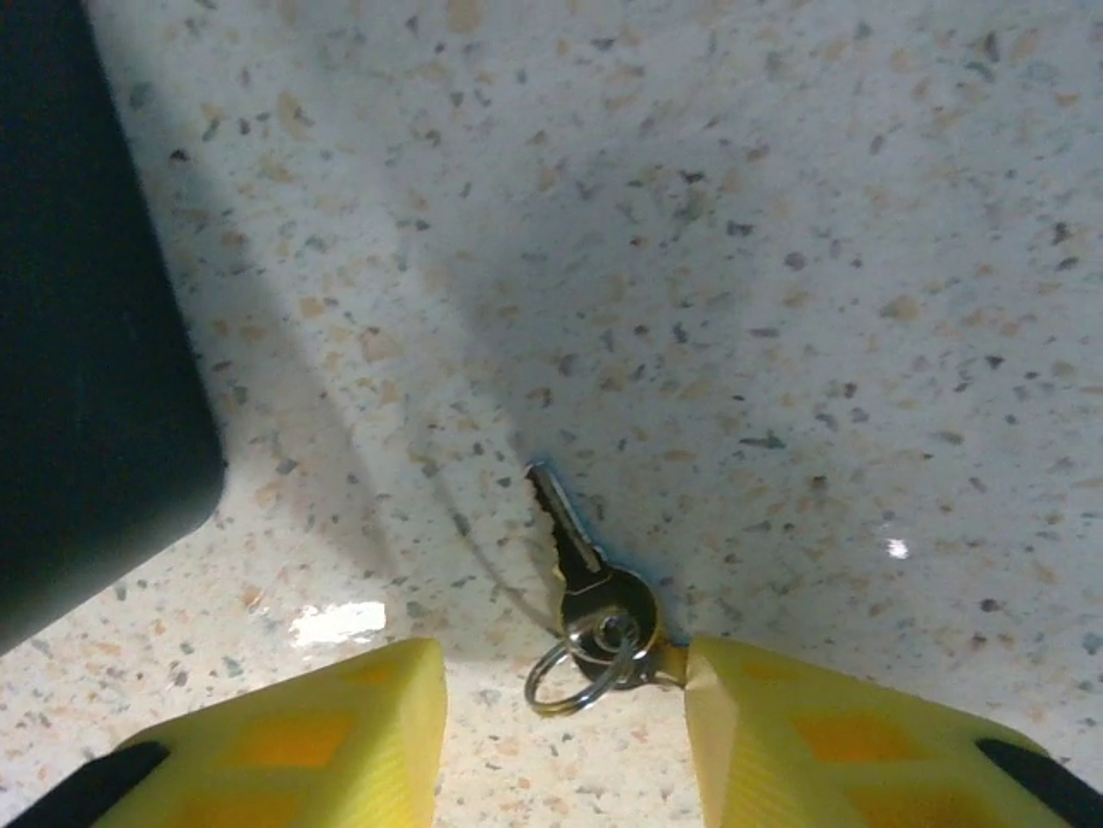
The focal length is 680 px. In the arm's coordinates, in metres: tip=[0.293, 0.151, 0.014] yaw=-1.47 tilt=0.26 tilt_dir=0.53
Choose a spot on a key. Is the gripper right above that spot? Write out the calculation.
Key: at (576, 559)
Spot straight below the gripper: (566, 659)
Error right in the image ≈ 0.002 m
Error up in the image ≈ 0.016 m
Image right, in the arm's axes = (cos(yaw), sin(yaw)) = (cos(-1.47), sin(-1.47)) = (0.101, -0.995)
Image up, in the arm's axes = (-sin(yaw), cos(yaw)) = (0.995, 0.101)
Move = error right * image right + error up * image up = 0.002 * (0.101, -0.995) + 0.016 * (0.995, 0.101) = (0.016, 0.000) m
Goal = tip + move = (0.293, 0.151) + (0.016, 0.000) = (0.309, 0.151) m
Length of the move = sqrt(0.016^2 + 0.000^2) = 0.016 m
Lined up (within 0.02 m)? 0.016 < 0.02, so yes
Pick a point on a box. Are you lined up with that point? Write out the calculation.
Box: at (87, 345)
Spot straight below the gripper: (566, 659)
Error right in the image ≈ -0.051 m
Error up in the image ≈ 0.046 m
Image right, in the arm's axes = (cos(yaw), sin(yaw)) = (cos(-1.47), sin(-1.47)) = (0.101, -0.995)
Image up, in the arm's axes = (-sin(yaw), cos(yaw)) = (0.995, 0.101)
Move = error right * image right + error up * image up = -0.051 * (0.101, -0.995) + 0.046 * (0.995, 0.101) = (0.041, 0.055) m
Goal = tip + move = (0.293, 0.151) + (0.041, 0.055) = (0.334, 0.206) m
Length of the move = sqrt(0.041^2 + 0.055^2) = 0.069 m
Lined up (within 0.02 m)? 0.069 >= 0.02, so no
